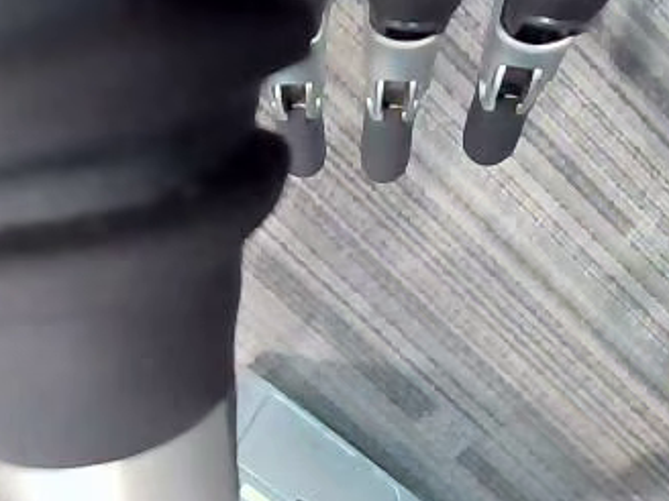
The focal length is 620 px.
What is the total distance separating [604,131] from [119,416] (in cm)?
42.8

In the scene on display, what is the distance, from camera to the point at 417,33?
136 mm

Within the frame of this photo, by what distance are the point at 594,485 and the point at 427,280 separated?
0.233 meters

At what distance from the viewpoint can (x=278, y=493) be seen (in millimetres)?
490

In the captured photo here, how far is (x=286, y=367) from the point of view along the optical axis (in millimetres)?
534

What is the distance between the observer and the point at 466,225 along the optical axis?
1.521ft

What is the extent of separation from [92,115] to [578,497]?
57.4cm

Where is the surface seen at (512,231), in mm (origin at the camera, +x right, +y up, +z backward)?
(134, 15, -458)

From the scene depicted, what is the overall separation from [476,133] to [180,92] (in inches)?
4.61

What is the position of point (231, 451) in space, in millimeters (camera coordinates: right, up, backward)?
(-13, -25, -77)

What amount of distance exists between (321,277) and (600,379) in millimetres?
237

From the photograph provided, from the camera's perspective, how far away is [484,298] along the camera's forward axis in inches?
18.87

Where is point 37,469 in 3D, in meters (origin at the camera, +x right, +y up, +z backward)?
(-0.030, -0.022, -0.064)

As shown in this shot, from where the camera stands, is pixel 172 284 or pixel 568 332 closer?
pixel 172 284

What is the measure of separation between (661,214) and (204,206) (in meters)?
0.451

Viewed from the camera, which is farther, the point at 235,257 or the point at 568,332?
the point at 568,332

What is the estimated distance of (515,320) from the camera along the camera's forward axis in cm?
48.1

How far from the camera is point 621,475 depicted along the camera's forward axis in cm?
51.0

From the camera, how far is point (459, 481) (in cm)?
54.0

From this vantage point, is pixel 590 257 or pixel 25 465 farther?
pixel 590 257

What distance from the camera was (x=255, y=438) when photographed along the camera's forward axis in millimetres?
516
